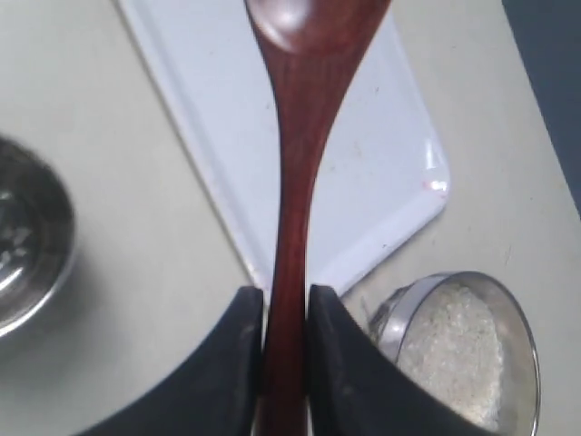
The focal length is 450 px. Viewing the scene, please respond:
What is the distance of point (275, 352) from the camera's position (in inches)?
3.84

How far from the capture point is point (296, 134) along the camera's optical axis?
0.10 metres

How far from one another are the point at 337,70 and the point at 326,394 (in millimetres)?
65

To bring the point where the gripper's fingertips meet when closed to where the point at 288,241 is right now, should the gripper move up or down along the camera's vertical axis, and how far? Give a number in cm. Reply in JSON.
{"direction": "up", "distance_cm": 2.3}

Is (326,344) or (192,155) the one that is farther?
(192,155)

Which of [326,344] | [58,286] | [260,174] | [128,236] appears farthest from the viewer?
[260,174]

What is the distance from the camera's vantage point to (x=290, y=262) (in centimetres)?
9.9

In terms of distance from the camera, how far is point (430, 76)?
0.38 metres

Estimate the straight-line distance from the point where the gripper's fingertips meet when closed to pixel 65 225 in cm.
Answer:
9.1

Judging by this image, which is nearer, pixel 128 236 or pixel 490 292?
pixel 128 236

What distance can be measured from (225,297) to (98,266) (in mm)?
72

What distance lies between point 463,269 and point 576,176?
199 mm

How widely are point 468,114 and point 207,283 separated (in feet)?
0.93

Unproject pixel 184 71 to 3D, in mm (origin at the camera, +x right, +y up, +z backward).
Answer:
(-61, 75, -264)

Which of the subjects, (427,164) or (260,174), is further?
(427,164)

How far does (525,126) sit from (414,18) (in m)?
0.17

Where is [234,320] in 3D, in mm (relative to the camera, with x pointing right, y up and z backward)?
(-12, -26, -95)

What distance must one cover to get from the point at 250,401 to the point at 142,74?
214 mm

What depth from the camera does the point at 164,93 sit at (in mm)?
253

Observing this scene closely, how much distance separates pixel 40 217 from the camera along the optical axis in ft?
0.65

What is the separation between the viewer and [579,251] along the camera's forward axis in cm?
47.6

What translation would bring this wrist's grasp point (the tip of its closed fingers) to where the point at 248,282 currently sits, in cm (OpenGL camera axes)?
(-2.4, -1.9, -15.1)

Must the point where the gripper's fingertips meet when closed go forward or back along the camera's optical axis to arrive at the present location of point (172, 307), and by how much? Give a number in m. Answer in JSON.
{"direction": "forward", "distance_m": 0.127}

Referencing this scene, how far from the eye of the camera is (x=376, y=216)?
0.33m

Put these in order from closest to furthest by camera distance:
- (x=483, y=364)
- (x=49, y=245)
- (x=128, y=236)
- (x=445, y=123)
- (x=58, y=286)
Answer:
(x=58, y=286)
(x=49, y=245)
(x=128, y=236)
(x=483, y=364)
(x=445, y=123)

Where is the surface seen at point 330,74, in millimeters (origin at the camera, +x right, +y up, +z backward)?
(9, 27, -98)

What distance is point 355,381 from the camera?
0.245 feet
